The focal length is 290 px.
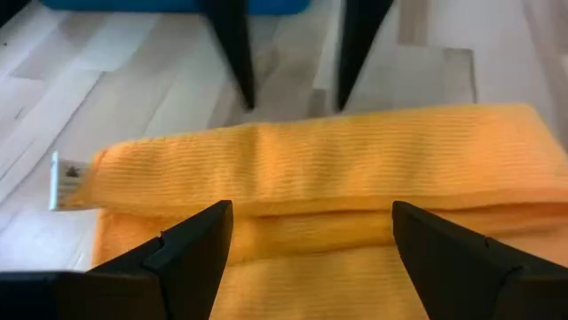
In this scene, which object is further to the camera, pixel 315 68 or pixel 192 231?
pixel 315 68

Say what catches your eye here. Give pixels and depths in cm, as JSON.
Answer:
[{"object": "thick strip", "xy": [310, 164], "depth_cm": 11.9}]

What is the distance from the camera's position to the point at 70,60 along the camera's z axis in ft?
0.69

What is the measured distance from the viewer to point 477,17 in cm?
18.3

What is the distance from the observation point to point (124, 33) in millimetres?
219

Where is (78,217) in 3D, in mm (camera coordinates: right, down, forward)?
(-103, 27, 141)

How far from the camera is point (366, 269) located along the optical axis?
0.11 meters

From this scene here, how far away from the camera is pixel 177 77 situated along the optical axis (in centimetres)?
18.6

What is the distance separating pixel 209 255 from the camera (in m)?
0.08

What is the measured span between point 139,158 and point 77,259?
58 millimetres

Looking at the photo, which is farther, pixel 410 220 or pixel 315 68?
pixel 315 68

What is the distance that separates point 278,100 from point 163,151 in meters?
0.07

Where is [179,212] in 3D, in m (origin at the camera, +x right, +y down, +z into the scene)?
(-0.042, 0.019, 0.112)

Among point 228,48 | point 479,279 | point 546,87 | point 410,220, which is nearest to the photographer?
point 479,279

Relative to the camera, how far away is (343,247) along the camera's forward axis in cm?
11.2

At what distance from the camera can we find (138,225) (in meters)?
0.12

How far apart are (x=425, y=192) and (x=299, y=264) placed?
2.22 inches

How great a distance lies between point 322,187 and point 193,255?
5.8 cm
